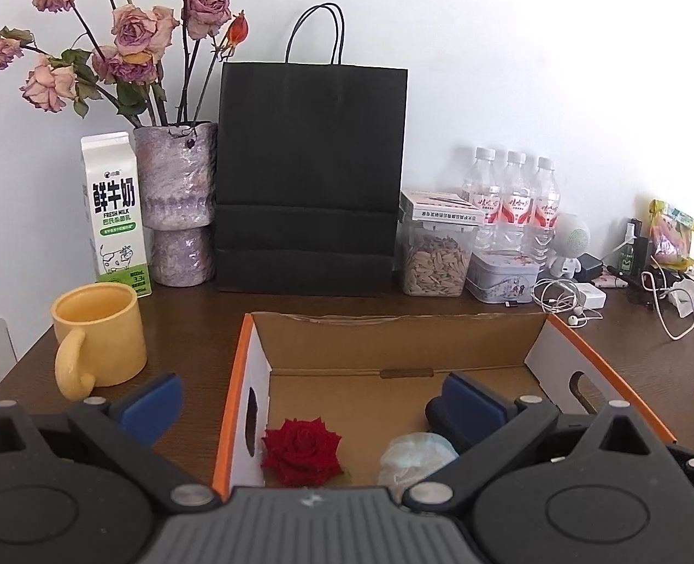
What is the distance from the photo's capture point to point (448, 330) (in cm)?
41.1

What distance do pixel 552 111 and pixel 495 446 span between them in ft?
2.43

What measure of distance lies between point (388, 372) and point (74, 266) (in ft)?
2.04

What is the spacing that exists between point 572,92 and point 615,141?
145 mm

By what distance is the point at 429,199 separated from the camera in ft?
1.84

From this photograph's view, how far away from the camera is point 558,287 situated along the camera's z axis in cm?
64.3

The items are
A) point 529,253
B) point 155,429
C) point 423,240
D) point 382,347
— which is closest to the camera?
point 155,429

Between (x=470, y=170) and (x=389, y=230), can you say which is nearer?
(x=389, y=230)

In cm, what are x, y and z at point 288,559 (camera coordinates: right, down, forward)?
(-0.7, 3.8, 4.6)

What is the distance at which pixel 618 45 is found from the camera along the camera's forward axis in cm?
58.5

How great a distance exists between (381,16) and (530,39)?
27.3 centimetres

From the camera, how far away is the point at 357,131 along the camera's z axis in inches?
20.43

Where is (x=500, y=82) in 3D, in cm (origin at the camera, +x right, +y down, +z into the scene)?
(27.0, -33.8, 60.8)

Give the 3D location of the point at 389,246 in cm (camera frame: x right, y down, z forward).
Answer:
(6.0, -5.0, 57.8)

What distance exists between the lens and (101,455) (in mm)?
67

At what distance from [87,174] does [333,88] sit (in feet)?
1.12

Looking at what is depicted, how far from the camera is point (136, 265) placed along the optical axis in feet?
1.69

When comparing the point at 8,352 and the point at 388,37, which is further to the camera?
the point at 8,352

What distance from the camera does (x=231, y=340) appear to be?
0.46 m

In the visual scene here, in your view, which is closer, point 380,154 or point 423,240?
point 380,154

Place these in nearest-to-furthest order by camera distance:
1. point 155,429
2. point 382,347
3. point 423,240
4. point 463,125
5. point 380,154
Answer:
1. point 155,429
2. point 382,347
3. point 380,154
4. point 423,240
5. point 463,125

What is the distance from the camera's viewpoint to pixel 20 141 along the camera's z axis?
54.6 cm

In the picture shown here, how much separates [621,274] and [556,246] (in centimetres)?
20.6
